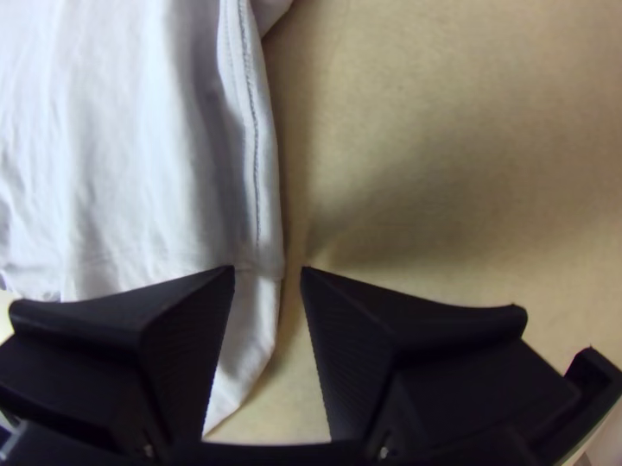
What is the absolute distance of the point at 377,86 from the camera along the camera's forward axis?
105 mm

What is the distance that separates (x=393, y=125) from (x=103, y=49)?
169 mm

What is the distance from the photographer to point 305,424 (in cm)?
14.5

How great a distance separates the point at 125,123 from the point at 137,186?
0.116 ft

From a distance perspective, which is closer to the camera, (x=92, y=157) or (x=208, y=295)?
(x=208, y=295)

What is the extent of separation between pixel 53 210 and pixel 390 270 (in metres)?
0.211

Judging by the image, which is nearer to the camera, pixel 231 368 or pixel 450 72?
pixel 450 72

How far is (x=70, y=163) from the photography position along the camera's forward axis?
13.7 centimetres

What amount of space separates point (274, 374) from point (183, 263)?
73 millimetres

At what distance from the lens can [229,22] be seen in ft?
0.307

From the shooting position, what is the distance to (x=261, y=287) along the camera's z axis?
123 mm

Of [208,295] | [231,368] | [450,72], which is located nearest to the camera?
[208,295]

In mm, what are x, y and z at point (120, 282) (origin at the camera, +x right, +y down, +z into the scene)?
(-107, 32, 144)

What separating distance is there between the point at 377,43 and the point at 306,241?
3.45 inches

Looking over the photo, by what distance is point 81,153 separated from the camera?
5.28 inches

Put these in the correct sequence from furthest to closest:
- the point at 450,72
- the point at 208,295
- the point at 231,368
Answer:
1. the point at 231,368
2. the point at 450,72
3. the point at 208,295

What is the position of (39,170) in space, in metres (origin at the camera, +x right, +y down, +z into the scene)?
(-0.197, -0.040, 0.145)

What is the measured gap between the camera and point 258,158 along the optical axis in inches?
4.35

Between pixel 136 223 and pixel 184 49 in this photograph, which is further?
pixel 136 223

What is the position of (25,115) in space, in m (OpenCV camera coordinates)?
(-0.228, -0.089, 0.140)

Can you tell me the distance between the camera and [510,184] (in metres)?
0.104

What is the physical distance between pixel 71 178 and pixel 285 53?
0.150m

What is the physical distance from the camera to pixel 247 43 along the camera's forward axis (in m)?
0.092
